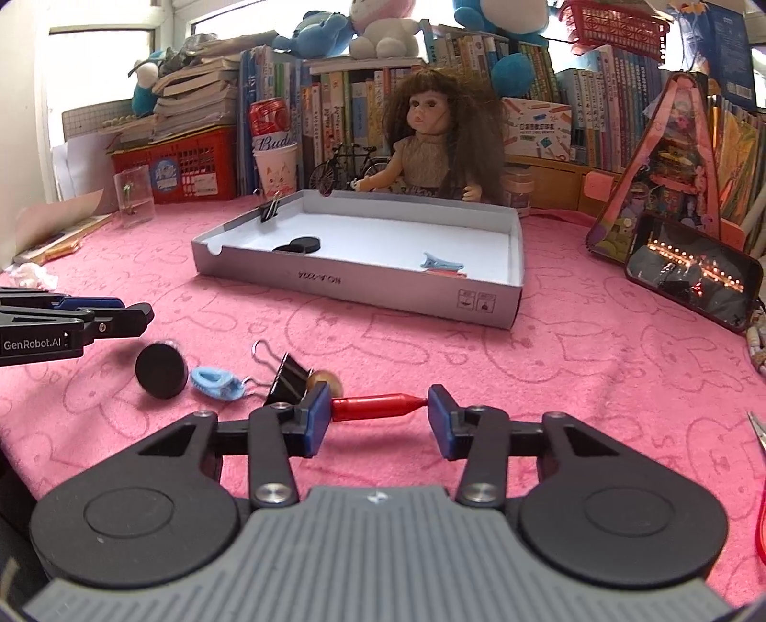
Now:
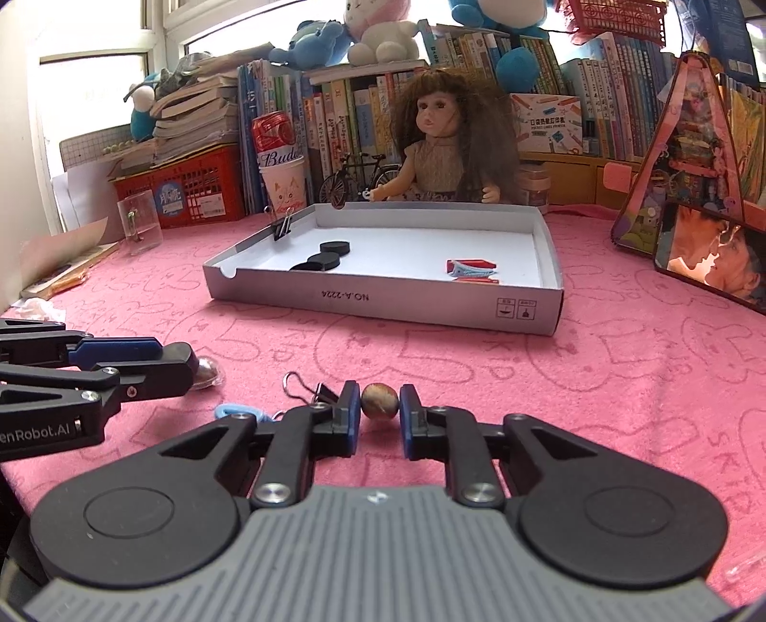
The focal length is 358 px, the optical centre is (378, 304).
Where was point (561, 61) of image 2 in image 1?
[558, 69]
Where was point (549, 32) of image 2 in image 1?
[549, 40]
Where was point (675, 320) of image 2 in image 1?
[636, 327]
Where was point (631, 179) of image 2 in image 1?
[611, 189]
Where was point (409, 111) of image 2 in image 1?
[401, 107]
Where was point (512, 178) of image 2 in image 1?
[497, 179]
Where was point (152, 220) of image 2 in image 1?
[146, 194]
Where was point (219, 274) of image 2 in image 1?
[205, 250]
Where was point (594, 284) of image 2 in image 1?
[561, 286]
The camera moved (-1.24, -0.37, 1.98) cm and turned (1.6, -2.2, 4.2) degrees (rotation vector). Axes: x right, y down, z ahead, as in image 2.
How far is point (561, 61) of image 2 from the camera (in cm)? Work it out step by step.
Match in image 1: (558, 69)
Lens distortion: too large to triangulate
Estimated depth ≈ 46.9 cm
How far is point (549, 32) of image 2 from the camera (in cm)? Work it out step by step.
Match in image 1: (549, 40)
Lens distortion: too large to triangulate
Estimated depth ≈ 47.2 cm
